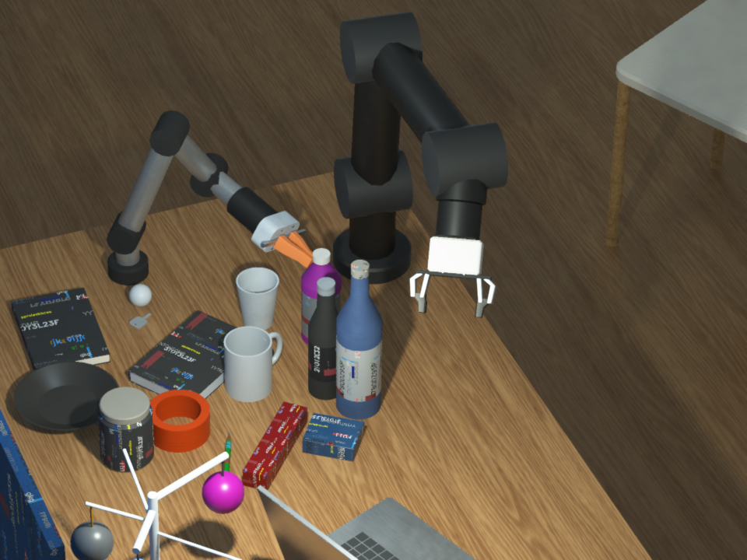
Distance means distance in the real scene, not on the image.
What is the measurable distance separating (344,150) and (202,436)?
185.3 centimetres

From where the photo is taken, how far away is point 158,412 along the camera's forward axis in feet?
16.34

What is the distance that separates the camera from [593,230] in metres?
6.49

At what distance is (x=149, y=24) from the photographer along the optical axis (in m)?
7.09

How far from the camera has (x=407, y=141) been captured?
673.7 cm

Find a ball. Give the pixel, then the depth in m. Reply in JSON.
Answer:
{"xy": [92, 541], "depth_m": 4.541}

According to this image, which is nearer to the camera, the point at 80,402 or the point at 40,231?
the point at 80,402

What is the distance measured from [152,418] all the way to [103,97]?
2.09 meters

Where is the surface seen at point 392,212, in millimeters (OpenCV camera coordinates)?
(34, -119, 5257)

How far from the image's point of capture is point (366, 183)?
17.018 ft

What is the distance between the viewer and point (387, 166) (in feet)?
16.95

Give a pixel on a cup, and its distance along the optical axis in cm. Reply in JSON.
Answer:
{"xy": [257, 296], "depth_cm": 513.3}

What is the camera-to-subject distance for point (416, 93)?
490.0cm

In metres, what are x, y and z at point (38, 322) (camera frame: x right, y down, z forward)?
(-0.581, 0.074, 5.176)

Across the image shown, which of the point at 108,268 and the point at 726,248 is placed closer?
the point at 108,268

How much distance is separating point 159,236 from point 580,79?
1806 mm

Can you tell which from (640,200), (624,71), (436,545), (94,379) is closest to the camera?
(436,545)

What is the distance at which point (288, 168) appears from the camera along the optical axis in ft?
21.82

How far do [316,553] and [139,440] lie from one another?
17.50 inches
